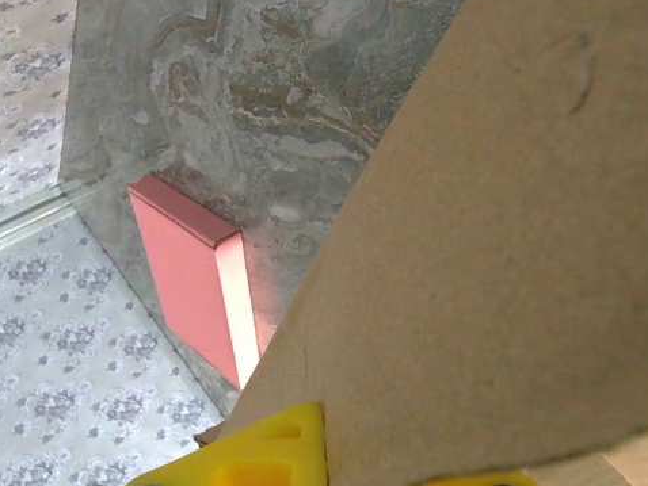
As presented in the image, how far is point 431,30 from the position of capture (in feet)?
0.754

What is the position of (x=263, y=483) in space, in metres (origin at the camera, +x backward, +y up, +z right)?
(-0.073, -0.033, -0.008)

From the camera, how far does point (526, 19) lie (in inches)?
2.65

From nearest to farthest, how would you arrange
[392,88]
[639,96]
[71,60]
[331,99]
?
[639,96] < [392,88] < [331,99] < [71,60]

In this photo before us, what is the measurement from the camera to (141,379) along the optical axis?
2.445 ft

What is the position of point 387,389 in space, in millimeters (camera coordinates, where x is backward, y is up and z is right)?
(-74, -20, 9)

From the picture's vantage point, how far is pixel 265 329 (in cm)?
50.9

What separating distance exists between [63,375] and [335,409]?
2.380 feet

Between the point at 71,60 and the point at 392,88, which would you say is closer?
the point at 392,88

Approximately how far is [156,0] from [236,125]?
0.102 metres

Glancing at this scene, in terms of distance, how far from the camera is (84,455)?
683 mm

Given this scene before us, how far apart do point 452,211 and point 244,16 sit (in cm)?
27.7

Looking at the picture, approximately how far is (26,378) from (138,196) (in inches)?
14.37

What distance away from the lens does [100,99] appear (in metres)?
0.504

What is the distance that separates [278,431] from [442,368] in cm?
2.9

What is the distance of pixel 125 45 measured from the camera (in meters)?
0.419

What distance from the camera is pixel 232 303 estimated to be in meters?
0.476

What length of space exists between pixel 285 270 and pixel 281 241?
2.9cm

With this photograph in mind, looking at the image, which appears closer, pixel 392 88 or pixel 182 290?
pixel 392 88

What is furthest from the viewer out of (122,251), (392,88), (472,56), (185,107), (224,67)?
(122,251)

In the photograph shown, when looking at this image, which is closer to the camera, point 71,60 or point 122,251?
point 71,60

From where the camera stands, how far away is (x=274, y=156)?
35.8 cm

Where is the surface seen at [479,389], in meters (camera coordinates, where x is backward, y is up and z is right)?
(-0.059, -0.016, 0.017)
